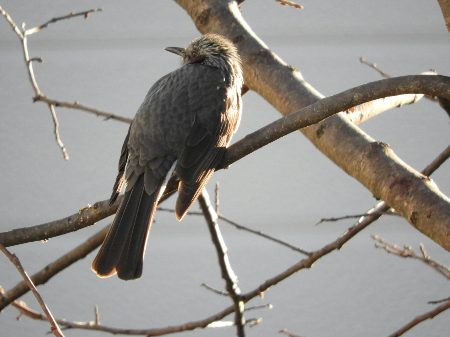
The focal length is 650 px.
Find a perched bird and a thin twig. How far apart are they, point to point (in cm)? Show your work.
Perched bird: at (173, 147), depth ≈ 60.6 cm
Thin twig: at (244, 228), depth ≈ 62.1 cm
Offset in the image plane ≈ 10.2 cm
Depth offset = 62.1 − 60.6 = 1.5 cm
Distance = √(offset in the image plane² + depth offset²) = √(10.2² + 1.5²) = 10.3 cm
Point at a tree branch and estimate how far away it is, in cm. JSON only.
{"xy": [82, 108], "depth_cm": 63.6}
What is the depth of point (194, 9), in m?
0.637
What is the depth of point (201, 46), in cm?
71.4
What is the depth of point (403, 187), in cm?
47.5
